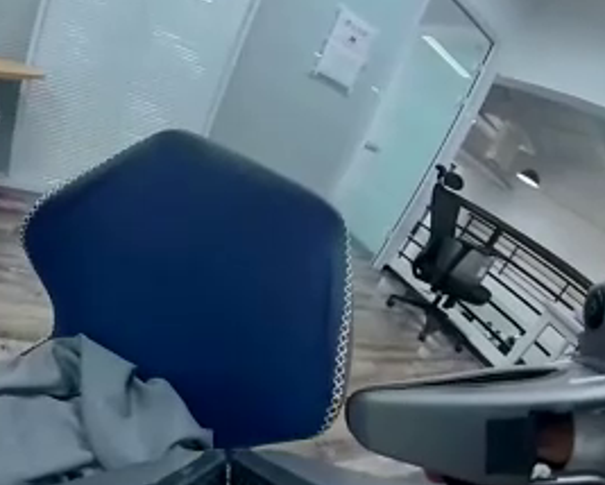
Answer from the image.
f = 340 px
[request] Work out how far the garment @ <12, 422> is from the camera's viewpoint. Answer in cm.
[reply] About 24.0cm.
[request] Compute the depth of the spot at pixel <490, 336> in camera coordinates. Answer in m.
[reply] About 2.621m.
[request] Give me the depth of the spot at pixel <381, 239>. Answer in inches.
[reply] About 133.0in.
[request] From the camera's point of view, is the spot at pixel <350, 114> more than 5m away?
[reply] No.
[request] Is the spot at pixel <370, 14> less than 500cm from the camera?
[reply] Yes.
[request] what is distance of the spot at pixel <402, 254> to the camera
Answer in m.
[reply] About 3.479m.
